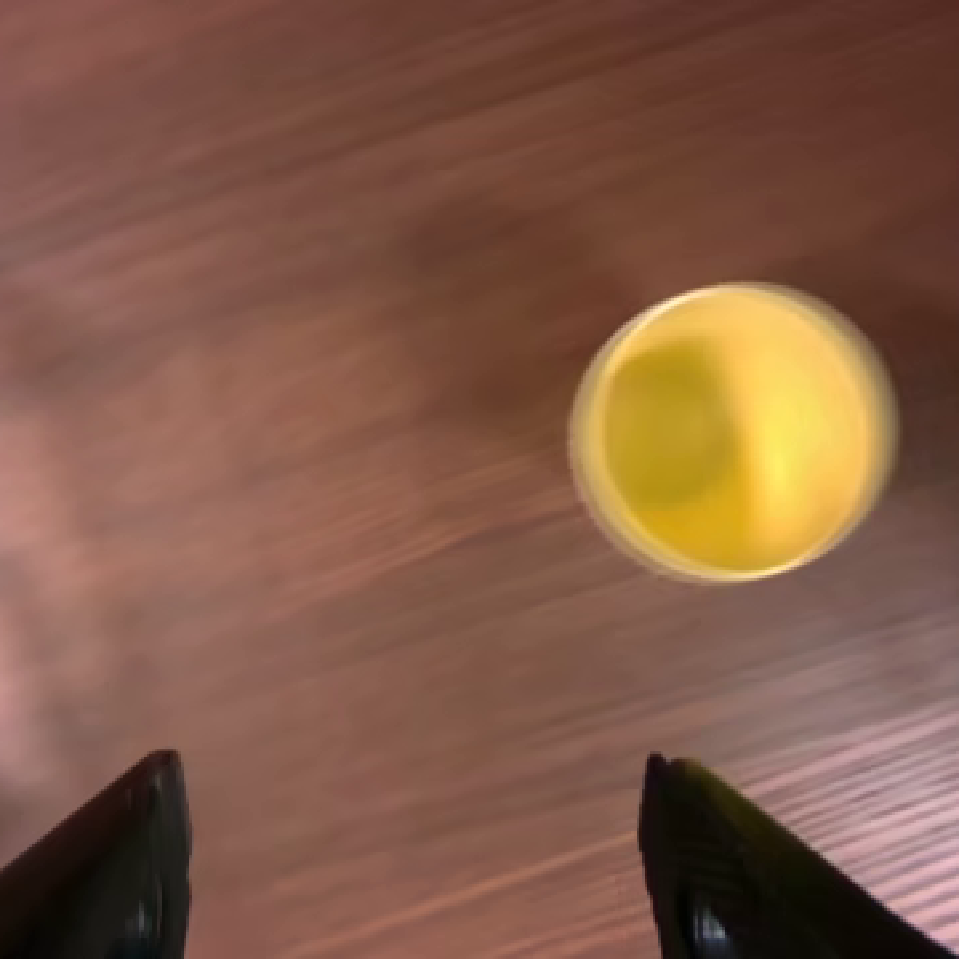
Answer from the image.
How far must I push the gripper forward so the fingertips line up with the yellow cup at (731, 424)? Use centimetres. Roughly 20.8 centimetres.
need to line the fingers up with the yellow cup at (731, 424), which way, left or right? Pretty sure it's right.
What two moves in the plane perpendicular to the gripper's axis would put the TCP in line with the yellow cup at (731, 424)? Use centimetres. Shift 10.0 centimetres to the right and 3.6 centimetres down.
